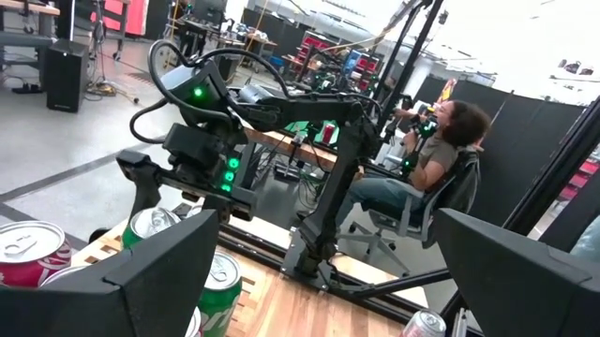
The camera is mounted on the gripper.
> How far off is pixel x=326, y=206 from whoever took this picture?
About 0.693 meters.
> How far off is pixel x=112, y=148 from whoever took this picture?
About 2.619 meters.
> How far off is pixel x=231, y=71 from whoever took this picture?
About 5.791 meters.
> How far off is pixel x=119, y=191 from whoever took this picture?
About 2.178 meters.
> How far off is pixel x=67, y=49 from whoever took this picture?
About 2.876 meters.
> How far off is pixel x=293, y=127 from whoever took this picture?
About 1.988 meters.
